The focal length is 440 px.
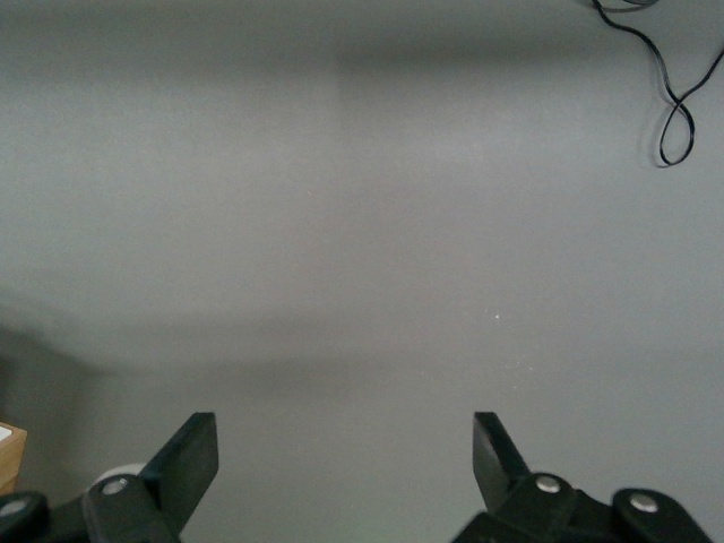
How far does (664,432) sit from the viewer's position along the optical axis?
0.599 m

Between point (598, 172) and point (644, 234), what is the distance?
10.0cm

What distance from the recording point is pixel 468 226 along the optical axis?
0.560m

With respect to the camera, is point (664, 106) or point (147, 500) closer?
point (147, 500)

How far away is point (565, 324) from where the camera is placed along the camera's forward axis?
1.894ft

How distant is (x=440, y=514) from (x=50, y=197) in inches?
27.56

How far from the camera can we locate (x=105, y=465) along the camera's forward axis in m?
0.646

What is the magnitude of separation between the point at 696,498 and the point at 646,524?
2.351 ft

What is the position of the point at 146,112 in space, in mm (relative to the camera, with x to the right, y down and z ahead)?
(-278, -204, 552)

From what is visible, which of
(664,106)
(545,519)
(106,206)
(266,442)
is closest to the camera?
(545,519)

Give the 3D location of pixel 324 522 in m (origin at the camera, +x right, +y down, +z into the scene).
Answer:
(-0.061, 0.371, 0.648)

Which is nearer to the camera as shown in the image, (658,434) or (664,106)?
(664,106)

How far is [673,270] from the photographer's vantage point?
55.9 cm

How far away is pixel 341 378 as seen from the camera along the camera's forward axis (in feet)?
1.985

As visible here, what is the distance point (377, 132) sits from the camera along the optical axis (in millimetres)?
544

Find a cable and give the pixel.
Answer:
[677,106]

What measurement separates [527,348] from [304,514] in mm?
405

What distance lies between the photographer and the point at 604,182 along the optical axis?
543mm
